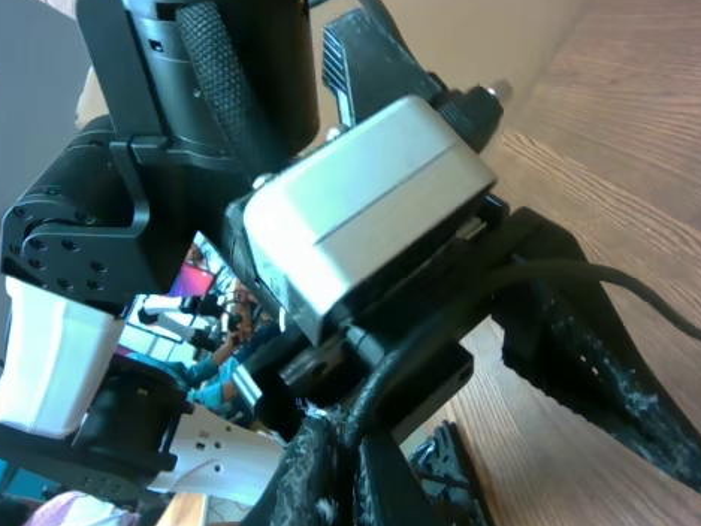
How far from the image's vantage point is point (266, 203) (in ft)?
0.344

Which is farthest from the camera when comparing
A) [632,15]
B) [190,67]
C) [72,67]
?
[72,67]

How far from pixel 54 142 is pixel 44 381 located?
3.914 m

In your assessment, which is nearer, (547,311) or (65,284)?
(547,311)

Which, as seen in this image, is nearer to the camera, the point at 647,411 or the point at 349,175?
the point at 349,175

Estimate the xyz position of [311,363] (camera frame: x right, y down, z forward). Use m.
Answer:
(-0.011, 0.029, 0.139)

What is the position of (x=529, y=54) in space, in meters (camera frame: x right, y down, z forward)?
(0.319, -0.371, 0.851)

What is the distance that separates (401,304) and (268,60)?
0.084m

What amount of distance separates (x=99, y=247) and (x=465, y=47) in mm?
795

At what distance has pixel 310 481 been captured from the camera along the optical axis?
66 mm

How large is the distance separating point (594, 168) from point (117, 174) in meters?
0.603

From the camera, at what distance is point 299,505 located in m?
0.061

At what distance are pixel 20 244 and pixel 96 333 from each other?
0.081 meters

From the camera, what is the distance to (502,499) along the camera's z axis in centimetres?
52.6

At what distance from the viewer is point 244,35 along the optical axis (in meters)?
0.140

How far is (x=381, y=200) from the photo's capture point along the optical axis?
10.3cm

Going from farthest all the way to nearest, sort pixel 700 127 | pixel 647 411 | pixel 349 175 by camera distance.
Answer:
1. pixel 700 127
2. pixel 647 411
3. pixel 349 175

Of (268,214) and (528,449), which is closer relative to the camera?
(268,214)

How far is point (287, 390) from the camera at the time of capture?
0.139 metres

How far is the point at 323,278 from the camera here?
0.102 m

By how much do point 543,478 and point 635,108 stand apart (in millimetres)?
465

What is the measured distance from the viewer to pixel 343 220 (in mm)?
101

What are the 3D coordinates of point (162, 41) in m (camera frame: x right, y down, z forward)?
(-0.056, -0.067, 0.144)
